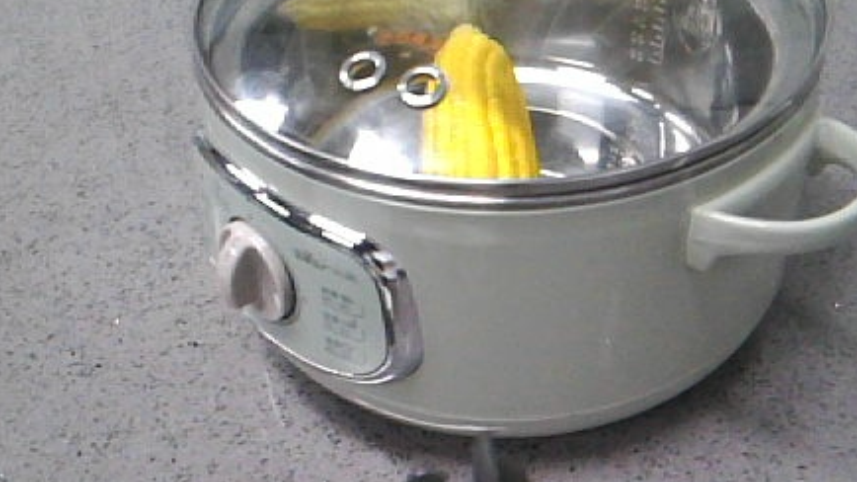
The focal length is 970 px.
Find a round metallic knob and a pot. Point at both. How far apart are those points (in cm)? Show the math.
Round metallic knob: at (255, 281), depth ≈ 34.6 cm
Pot: at (549, 299), depth ≈ 31.7 cm
Difference in the image plane ≈ 10.2 cm
Depth difference = 34.6 − 31.7 = 2.9 cm
Straight-line distance = √(difference in the image plane² + depth difference²) = √(10.2² + 2.9²) = 10.6 cm
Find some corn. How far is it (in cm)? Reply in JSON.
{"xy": [476, 137], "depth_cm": 36.8}
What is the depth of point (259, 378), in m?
0.423
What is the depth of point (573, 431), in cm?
37.2
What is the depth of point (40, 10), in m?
0.668
